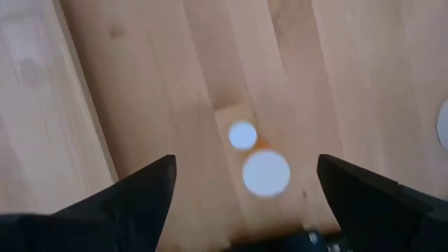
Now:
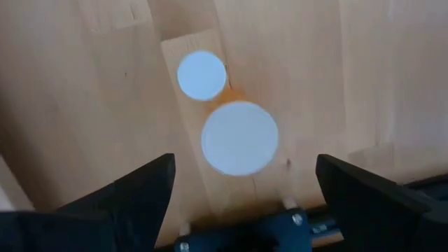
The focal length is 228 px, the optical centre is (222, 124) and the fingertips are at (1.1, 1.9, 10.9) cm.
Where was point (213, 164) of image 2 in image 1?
[250, 189]
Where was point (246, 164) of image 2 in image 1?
[268, 189]
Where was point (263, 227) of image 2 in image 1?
[287, 244]
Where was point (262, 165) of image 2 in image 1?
[279, 189]
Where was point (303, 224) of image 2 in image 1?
[318, 241]
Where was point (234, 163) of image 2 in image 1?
[261, 188]
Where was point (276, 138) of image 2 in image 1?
[289, 173]
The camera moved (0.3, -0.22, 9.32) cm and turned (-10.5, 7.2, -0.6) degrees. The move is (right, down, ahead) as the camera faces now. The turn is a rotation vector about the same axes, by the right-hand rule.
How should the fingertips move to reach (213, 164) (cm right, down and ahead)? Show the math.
In image 1: (250, 189)
Lens distortion: small
Without the rotation = (250, 189) rotated by (10.5, -7.2, 0.6) degrees = (220, 145)
Parallax in y = 145 - 164 = -19 px
Pixels from centre = 145 - 124 = 21 px
Depth = (focal length · move down - pixels from centre · move ahead) / parallax = (228 · (-0.22) - 21 · 9.32) / (-19) = (-50.16 - 195.72) / (-19) = -245.88 / (-19) = 12.9 cm
Right of the camera = (x - centre x) · depth / focal length = (213 - 222) · 12.9 / 228 = -0.5 cm
Down from the camera = (y - centre y) · depth / focal length = (164 - 124) · 12.9 / 228 = 2.3 cm
From the fingertips = (right, down, depth) - fingertips = (-0.5, 2.3, 12.9) - (1.1, 1.9, 10.9) = (-1.6, 0.4, 2.0) cm
Would the fingertips close on that exact spot? no
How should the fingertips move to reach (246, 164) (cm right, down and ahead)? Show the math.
In image 1: (268, 189)
Lens distortion: small
Without the rotation = (268, 189) rotated by (10.5, -7.2, 0.6) degrees = (237, 145)
Parallax in y = 145 - 164 = -19 px
Pixels from centre = 145 - 124 = 21 px
Depth = (focal length · move down - pixels from centre · move ahead) / parallax = (228 · (-0.22) - 21 · 9.32) / (-19) = (-50.16 - 195.72) / (-19) = -245.88 / (-19) = 12.9 cm
Right of the camera = (x - centre x) · depth / focal length = (246 - 222) · 12.9 / 228 = 1.4 cm
Down from the camera = (y - centre y) · depth / focal length = (164 - 124) · 12.9 / 228 = 2.3 cm
From the fingertips = (right, down, depth) - fingertips = (1.4, 2.3, 12.9) - (1.1, 1.9, 10.9) = (0.3, 0.4, 2.0) cm
Would the fingertips close on that exact spot? no
